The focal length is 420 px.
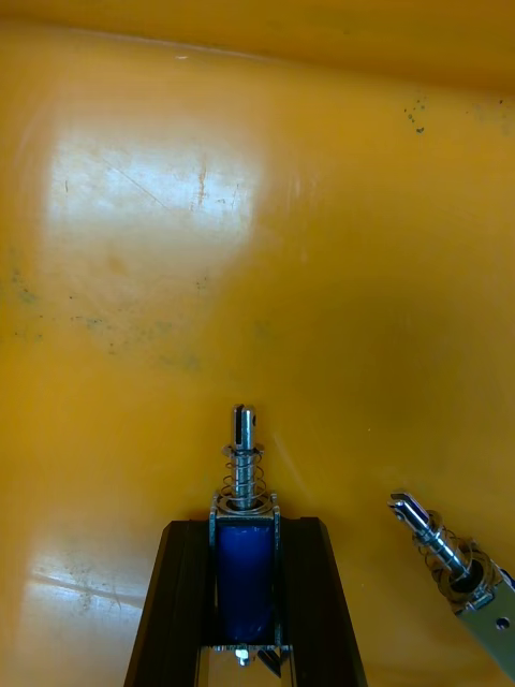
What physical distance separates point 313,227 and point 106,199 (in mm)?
48

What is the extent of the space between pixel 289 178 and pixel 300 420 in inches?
2.20

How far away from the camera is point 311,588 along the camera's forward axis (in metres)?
0.079

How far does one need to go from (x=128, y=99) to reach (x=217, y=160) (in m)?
0.024

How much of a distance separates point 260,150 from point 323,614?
9.3 cm

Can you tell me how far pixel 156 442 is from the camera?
0.104 meters

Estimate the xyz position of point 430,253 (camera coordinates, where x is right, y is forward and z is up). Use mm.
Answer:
(41, 95, 18)

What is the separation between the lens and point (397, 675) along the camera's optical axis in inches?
4.26

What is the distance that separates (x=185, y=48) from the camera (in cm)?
9.2

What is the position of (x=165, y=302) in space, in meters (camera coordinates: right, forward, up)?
(-0.019, 0.100, 0.007)

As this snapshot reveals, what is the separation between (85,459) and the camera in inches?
4.15

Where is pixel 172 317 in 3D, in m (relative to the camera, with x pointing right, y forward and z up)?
(-0.018, 0.100, 0.004)

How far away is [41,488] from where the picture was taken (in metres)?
0.107

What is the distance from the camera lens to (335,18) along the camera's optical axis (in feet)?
0.278

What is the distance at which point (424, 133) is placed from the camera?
9.1 cm

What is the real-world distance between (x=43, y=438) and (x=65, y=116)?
7.7cm

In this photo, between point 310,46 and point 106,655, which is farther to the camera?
point 106,655

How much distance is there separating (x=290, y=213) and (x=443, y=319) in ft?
0.140

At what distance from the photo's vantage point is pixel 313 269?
0.097 metres
